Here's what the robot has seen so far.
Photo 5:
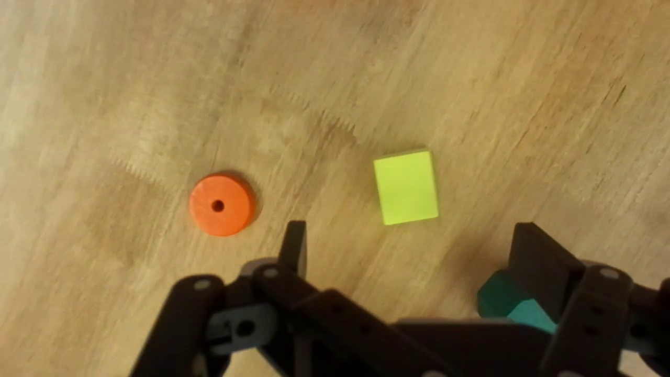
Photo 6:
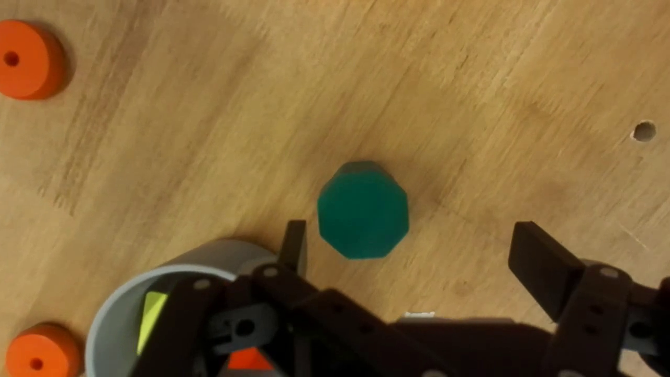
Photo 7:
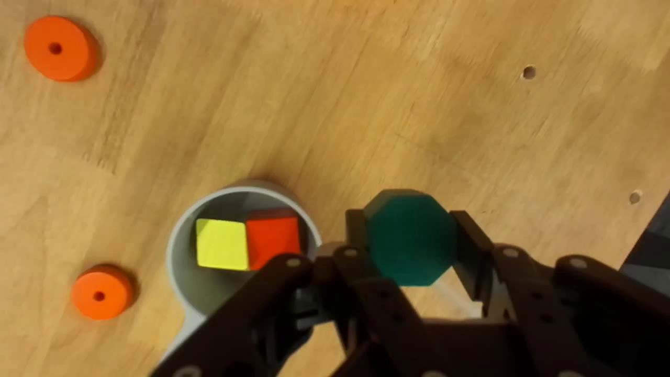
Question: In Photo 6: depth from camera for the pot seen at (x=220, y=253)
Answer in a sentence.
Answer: From the lens, the pot seen at (x=220, y=253) is about 17 centimeters away.

